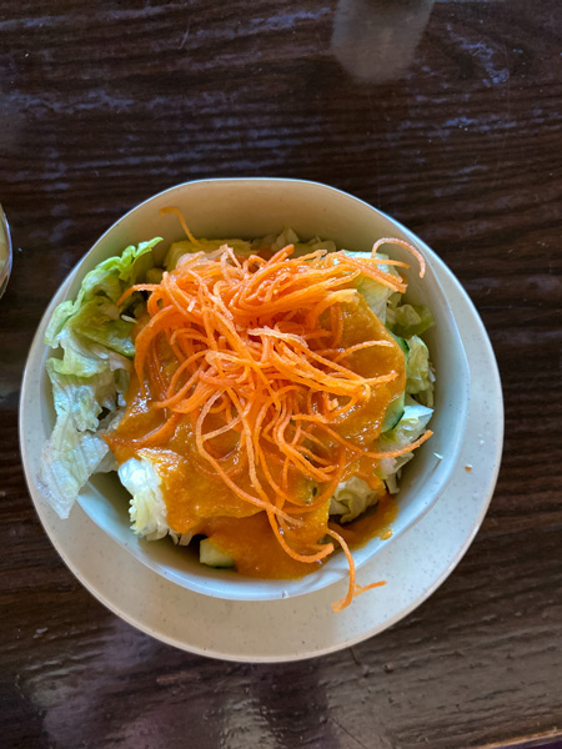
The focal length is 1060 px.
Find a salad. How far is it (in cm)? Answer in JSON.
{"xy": [242, 396], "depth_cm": 31.4}
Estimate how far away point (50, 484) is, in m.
0.32
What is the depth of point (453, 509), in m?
0.36
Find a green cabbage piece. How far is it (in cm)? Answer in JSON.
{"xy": [89, 373], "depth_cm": 32.6}
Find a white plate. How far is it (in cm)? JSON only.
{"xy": [312, 608], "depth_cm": 35.3}
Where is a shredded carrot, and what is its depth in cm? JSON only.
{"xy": [265, 372], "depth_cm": 31.4}
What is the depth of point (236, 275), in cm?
32.8
